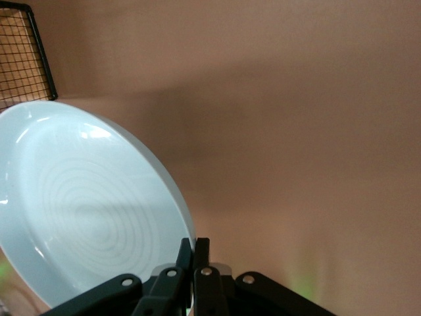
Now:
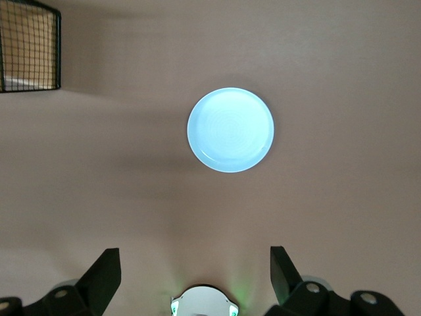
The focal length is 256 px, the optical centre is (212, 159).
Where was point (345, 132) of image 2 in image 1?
out of view
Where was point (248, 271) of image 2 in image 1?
[310, 270]
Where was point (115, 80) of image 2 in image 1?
[111, 75]
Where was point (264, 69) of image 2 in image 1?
[296, 13]
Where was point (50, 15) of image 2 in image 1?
[18, 14]
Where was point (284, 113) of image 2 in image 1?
[334, 71]
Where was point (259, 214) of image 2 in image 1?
[316, 206]
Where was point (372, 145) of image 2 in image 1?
out of view
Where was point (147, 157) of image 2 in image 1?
[168, 158]
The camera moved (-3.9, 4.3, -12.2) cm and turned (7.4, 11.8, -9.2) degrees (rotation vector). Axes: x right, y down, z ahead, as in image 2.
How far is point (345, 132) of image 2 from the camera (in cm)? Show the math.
In image 1: out of view, so can't triangulate
Depth by eye ≈ 54.3 cm
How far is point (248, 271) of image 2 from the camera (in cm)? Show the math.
In image 1: (310, 270)
Lens distortion: small
With the camera's turn undone = (310, 270) rotated by (-7.4, -11.8, 9.2) degrees = (236, 316)
Shift in y = 316 - 271 = 45 px
Pixels from centre = 316 - 159 = 157 px
Depth = (focal length · move down - pixels from centre · move ahead) / shift = (256 · 4.3 - 157 · (-12.2)) / 45 = (1100.8 - (-1915.4)) / 45 = 3016.2 / 45 = 67.0 cm
